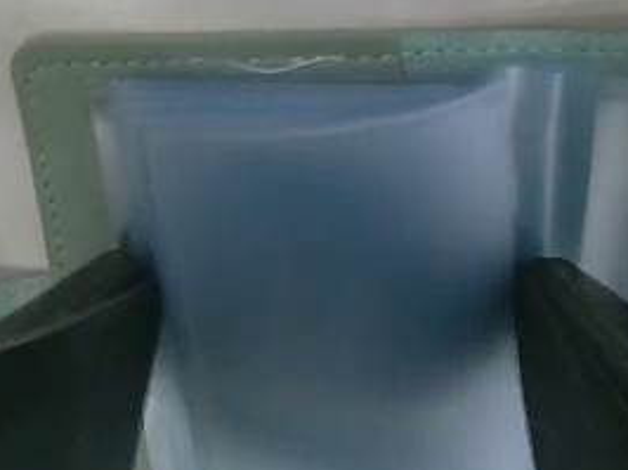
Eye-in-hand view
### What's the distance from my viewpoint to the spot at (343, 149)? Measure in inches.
4.8 inches.

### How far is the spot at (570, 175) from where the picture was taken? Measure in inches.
5.4 inches.

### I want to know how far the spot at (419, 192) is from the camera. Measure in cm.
12.6 centimetres.

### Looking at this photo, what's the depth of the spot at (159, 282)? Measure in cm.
14.2 centimetres.

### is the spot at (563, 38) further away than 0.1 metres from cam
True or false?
True.

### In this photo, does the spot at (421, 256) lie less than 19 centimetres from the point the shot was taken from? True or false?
True.

